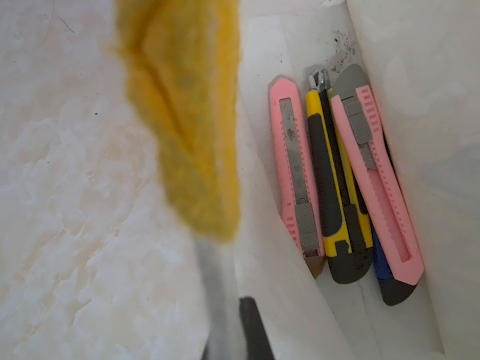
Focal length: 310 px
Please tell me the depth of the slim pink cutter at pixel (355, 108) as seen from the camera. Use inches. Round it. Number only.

10

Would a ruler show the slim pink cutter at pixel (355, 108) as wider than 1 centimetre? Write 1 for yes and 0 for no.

1

